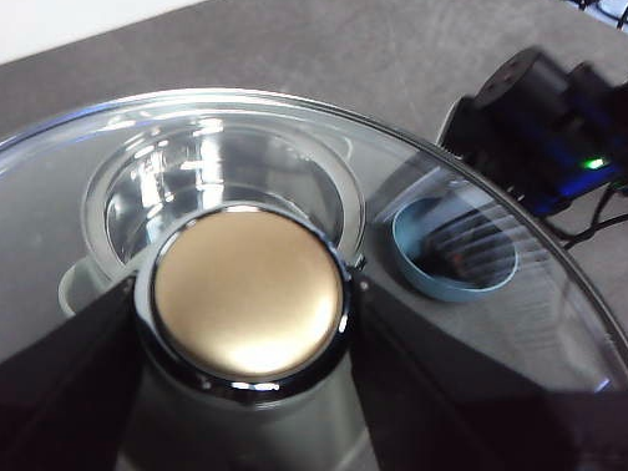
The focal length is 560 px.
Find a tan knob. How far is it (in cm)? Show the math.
Pixel: (248, 289)
Endpoints: (155, 295), (340, 295)
Size in the image = 340 - 155 = 185 px
Physical size ~ 3.4 cm
Distance = focal length * physical size / size in the image = 560 * 3.4 / 185 = 10.3 cm
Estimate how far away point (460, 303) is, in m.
0.553
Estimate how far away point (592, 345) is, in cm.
16.1
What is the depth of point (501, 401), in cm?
6.7
